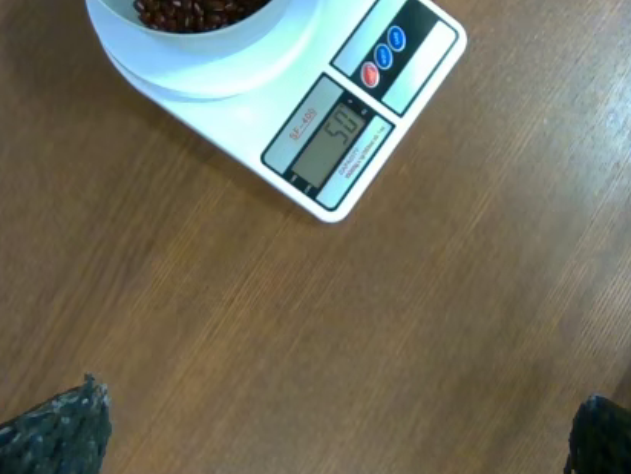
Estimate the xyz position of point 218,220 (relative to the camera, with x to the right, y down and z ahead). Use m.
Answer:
(-0.061, -0.011, 0.323)

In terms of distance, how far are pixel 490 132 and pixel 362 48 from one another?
9.9 cm

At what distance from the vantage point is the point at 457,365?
0.304 metres

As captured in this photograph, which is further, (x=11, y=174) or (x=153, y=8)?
(x=11, y=174)

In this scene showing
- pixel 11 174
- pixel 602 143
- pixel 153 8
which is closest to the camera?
pixel 153 8

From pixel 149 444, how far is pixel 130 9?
0.255 meters

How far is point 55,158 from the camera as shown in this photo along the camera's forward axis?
0.334 metres

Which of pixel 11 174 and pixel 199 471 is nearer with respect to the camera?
pixel 199 471

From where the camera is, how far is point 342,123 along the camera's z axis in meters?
0.306

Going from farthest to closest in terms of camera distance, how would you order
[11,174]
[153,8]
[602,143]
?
[11,174]
[602,143]
[153,8]

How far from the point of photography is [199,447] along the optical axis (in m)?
0.307

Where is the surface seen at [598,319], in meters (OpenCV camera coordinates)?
(0.179, 0.053, 0.302)

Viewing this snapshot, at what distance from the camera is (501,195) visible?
31.4 cm

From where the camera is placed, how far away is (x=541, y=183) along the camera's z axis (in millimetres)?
313

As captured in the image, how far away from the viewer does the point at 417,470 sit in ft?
0.979

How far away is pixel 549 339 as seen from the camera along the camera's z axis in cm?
30.2

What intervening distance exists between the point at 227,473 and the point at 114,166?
0.206 metres

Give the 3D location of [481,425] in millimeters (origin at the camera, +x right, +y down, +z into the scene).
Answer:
(103, 117, 299)

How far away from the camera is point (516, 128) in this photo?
31.8 centimetres

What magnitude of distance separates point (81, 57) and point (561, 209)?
0.331 metres

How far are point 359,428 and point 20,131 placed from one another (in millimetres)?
290

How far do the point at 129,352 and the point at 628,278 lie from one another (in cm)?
31.9

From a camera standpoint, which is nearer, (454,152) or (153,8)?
(153,8)
